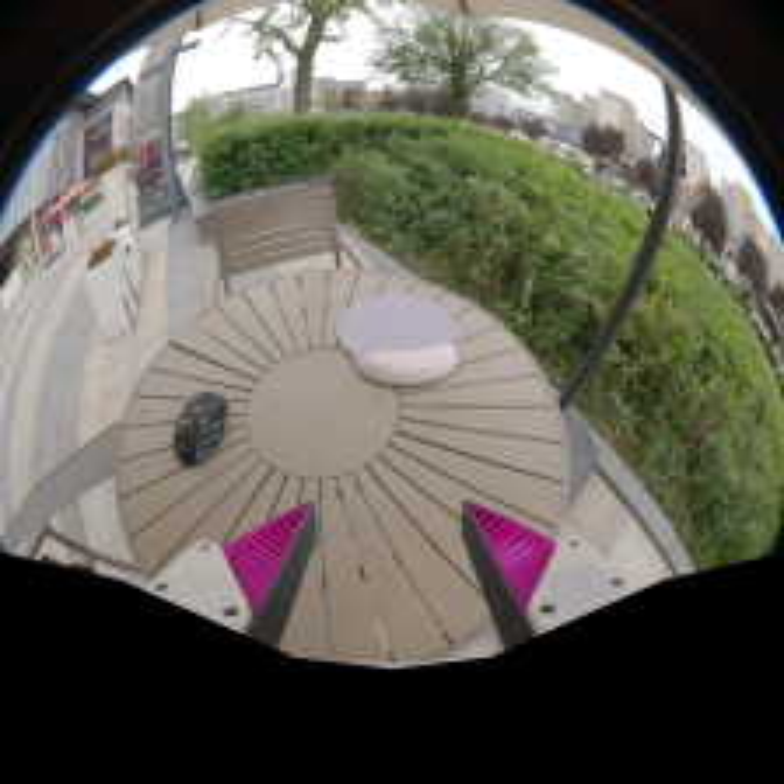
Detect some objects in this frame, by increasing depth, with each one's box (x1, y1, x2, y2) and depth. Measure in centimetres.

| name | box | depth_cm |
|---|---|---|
| purple mouse pad | [336, 294, 458, 385] | 56.8 |
| brown slatted chair | [210, 178, 364, 294] | 94.7 |

